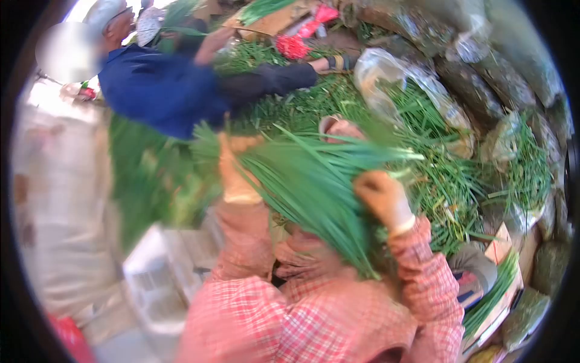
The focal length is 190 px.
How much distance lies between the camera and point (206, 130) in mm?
305

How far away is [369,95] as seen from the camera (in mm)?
690

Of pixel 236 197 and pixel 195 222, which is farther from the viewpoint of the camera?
pixel 195 222

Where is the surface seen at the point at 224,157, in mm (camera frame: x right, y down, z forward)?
(-117, -41, 283)

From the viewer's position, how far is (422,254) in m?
0.232

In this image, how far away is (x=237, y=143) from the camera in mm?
288

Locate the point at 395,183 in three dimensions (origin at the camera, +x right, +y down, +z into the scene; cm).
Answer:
(16.5, 0.2, 27.8)

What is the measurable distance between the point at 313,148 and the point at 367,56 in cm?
68.4

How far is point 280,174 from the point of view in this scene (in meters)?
0.293

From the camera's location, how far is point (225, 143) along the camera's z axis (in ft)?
0.939

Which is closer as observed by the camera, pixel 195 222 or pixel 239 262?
pixel 239 262

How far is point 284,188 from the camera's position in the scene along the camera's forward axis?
0.295 meters

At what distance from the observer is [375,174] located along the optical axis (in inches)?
11.67

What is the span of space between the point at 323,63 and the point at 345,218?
761 millimetres

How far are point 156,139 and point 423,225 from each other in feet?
4.018

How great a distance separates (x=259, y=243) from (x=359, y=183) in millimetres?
196

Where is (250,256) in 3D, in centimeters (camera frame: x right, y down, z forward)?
(-7.7, 12.4, 28.5)

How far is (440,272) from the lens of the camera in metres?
0.209

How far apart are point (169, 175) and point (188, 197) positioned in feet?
0.720

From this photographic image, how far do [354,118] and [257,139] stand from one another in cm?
55.8
